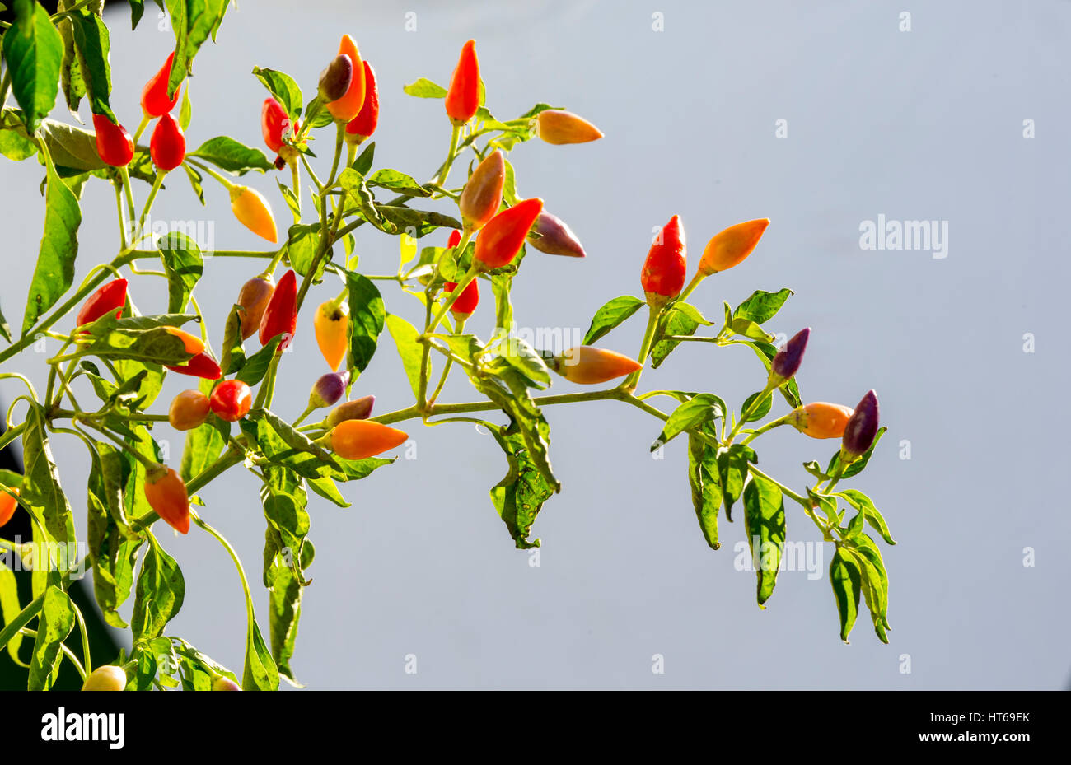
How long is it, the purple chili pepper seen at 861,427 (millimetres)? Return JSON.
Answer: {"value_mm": 21}
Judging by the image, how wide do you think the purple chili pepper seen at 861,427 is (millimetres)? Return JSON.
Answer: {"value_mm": 9}
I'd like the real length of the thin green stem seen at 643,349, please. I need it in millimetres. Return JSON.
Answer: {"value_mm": 27}
